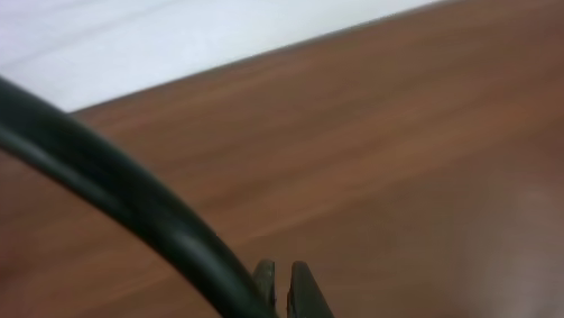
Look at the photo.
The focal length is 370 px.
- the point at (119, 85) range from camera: 29.3 cm
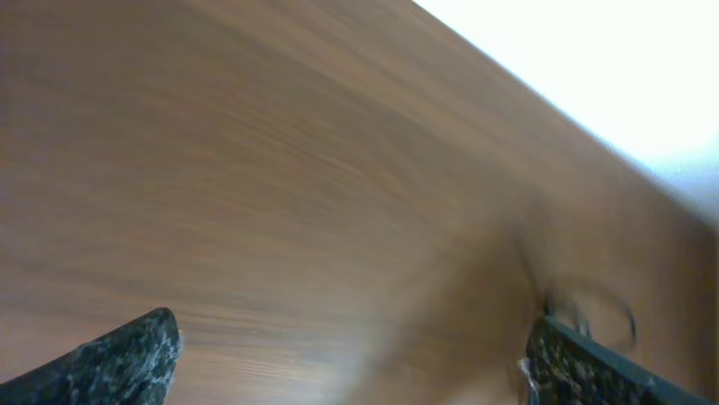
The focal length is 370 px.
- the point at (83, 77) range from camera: 27.4 cm
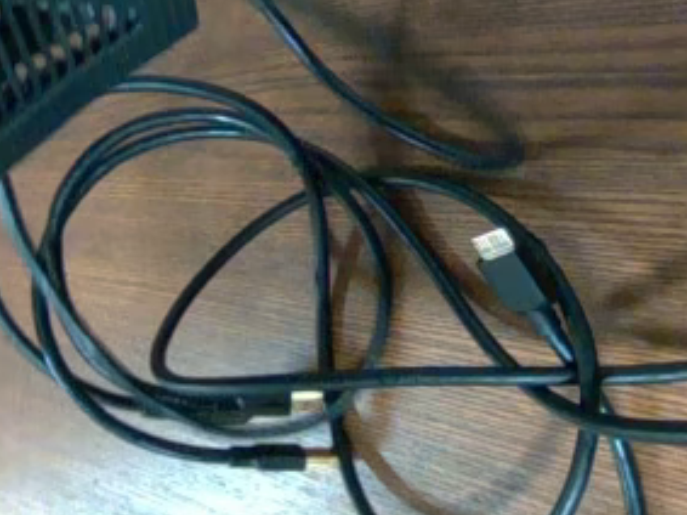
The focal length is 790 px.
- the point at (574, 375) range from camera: 22.3 cm
